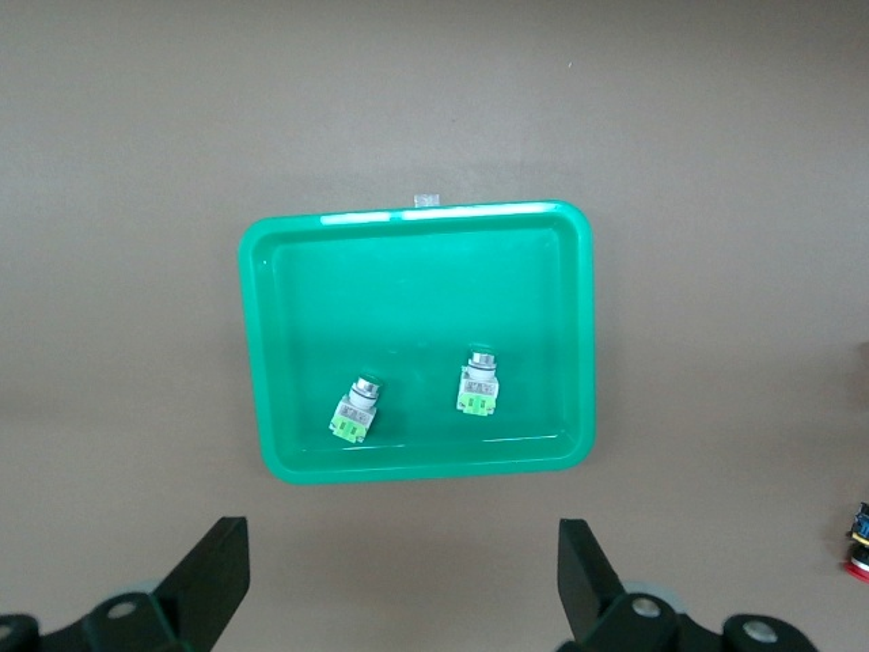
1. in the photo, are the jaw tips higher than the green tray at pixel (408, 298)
no
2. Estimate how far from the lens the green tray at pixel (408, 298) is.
about 52.9cm
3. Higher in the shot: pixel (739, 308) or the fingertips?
pixel (739, 308)
